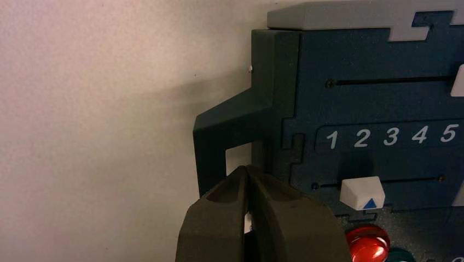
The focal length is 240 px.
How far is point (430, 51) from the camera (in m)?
0.096
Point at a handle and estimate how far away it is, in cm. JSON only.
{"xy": [219, 137], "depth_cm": 11.5}
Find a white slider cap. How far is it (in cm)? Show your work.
Position in the image: (362, 193)
Opposite edges: (360, 177), (363, 210)
Size in pixels = sqrt((363 - 360)^2 + (210 - 177)^2) = 33 px
Actual size ≈ 1.5 cm
Distance = focal length * actual size / size in pixels = 240 * 1.5 / 33 = 10.9 cm
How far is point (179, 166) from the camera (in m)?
0.180
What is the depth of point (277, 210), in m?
0.082
